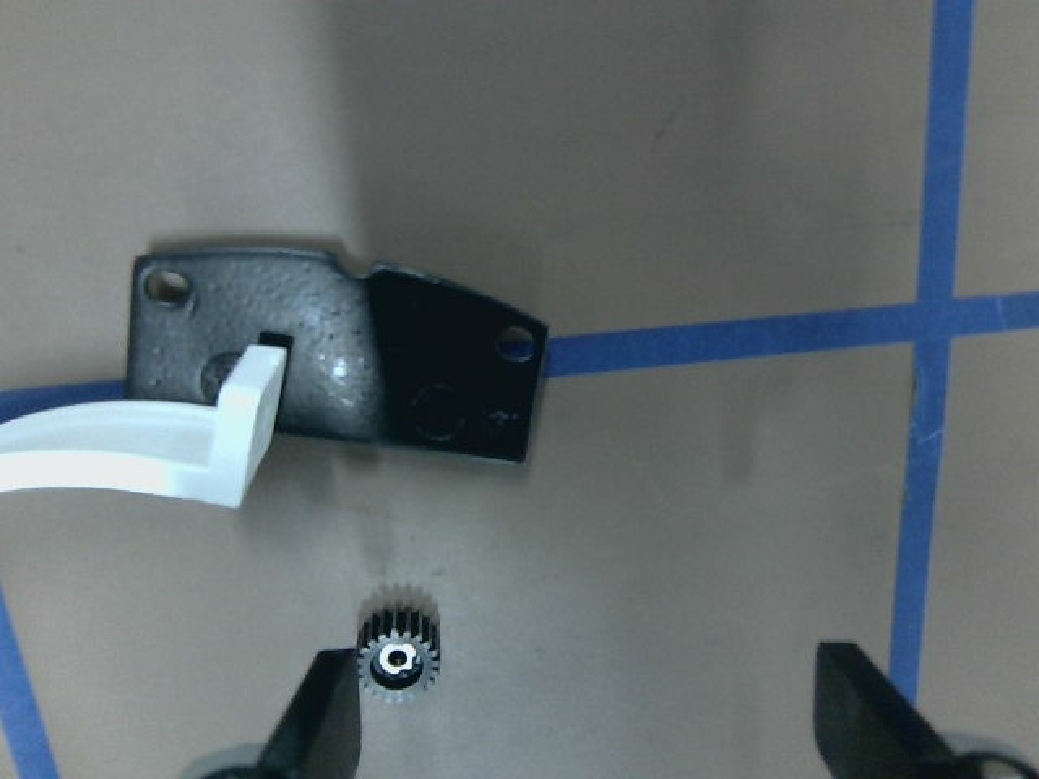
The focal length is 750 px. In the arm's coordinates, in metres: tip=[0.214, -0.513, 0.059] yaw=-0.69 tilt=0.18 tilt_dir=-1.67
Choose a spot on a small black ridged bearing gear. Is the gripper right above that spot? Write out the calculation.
Small black ridged bearing gear: pixel (398, 641)
Going straight down, the gripper lands at: (548, 547)
Error right in the image ≈ -0.043 m
Error up in the image ≈ -0.024 m
Image right, in the arm's axes = (cos(yaw), sin(yaw)) = (cos(-0.69), sin(-0.69)) = (0.771, -0.637)
Image up, in the arm's axes = (-sin(yaw), cos(yaw)) = (0.637, 0.771)
Move = error right × image right + error up × image up = -0.043 × (0.771, -0.637) + (-0.024) × (0.637, 0.771) = (-0.048, 0.009) m
Goal = tip + move = (0.214, -0.513) + (-0.048, 0.009) = (0.166, -0.504) m
Length of the move = √((-0.048)² + 0.009²) = 0.049 m
Lined up (within 0.02 m)? 0.049 ≥ 0.02, so no
